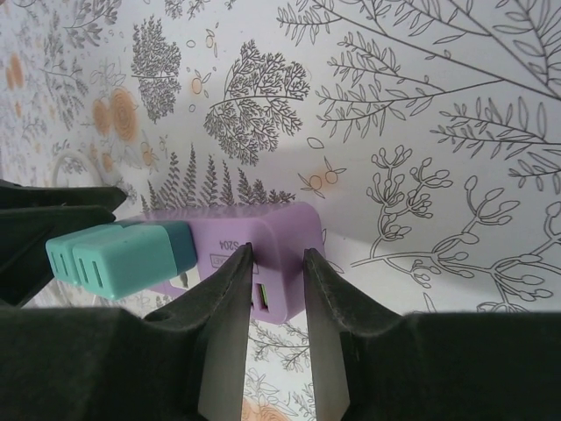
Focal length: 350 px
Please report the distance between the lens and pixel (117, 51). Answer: 24.7 cm
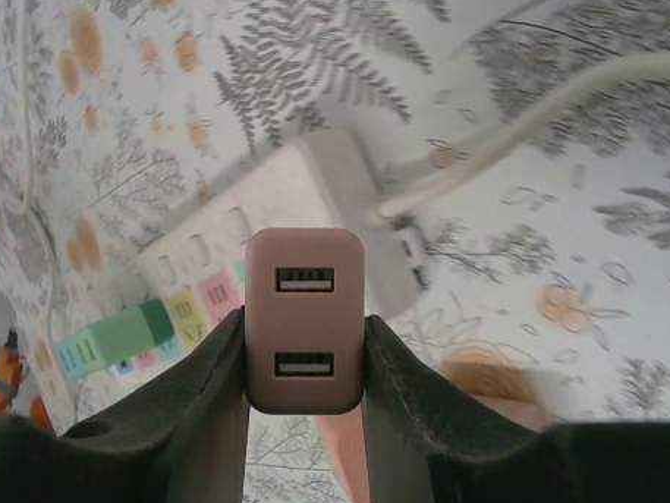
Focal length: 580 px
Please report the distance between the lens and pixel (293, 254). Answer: 11.9 cm
